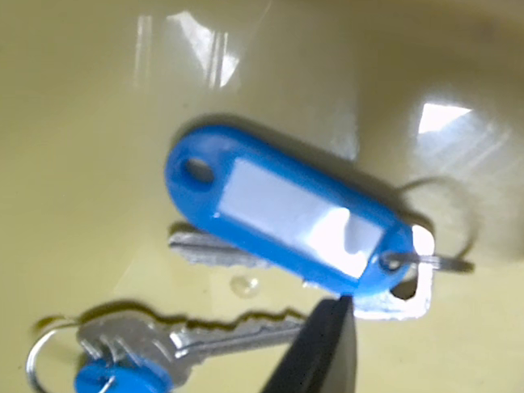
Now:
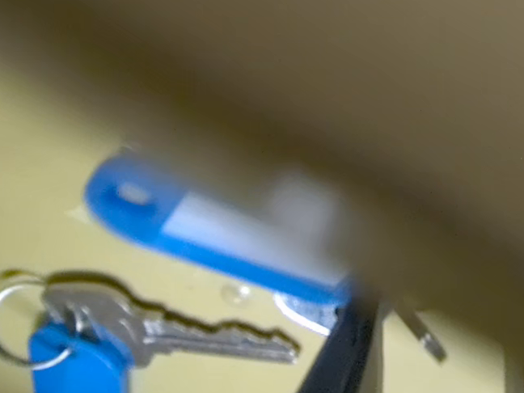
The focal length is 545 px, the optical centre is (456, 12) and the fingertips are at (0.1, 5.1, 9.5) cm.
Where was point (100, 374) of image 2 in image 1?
out of view
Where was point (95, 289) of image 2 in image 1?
[123, 315]
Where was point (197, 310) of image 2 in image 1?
[215, 312]
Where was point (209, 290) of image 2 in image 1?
[221, 289]
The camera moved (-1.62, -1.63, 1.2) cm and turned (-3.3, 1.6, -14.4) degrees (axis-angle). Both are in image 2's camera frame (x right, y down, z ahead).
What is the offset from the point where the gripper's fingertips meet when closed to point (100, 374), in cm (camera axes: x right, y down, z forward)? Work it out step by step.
In image 1: out of view, so can't triangulate
Estimated depth ~ 11.8 cm
Right of the camera ~ -7.7 cm
Down from the camera ~ 7.3 cm
From the fingertips = (right, down, depth) - fingertips = (-7.7, 7.3, 11.8) - (0.1, 5.1, 9.5) = (-7.8, 2.2, 2.3) cm
Between the fingers? no
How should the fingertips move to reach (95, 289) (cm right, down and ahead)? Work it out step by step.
In image 1: (123, 315)
Lens distortion: small
With the camera's turn undone = (123, 315) rotated by (3.3, -1.6, 14.4) degrees = (50, 188)
Shift in y = 188 - 289 = -101 px
Pixels from centre = 188 - 12 = 176 px
Depth = (focal length * move down - pixels from centre * move ahead) / shift = (545 * (-1.63) - 176 * 1.2) / (-101) = (-888.35 - 211.2) / (-101) = -1099.55 / (-101) = 10.9 cm
Right of the camera ~ -7.2 cm
Down from the camera ~ 5.2 cm
From the fingertips = (right, down, depth) - fingertips = (-7.2, 5.2, 10.9) - (0.1, 5.1, 9.5) = (-7.3, 0.1, 1.4) cm
Between the fingers? no
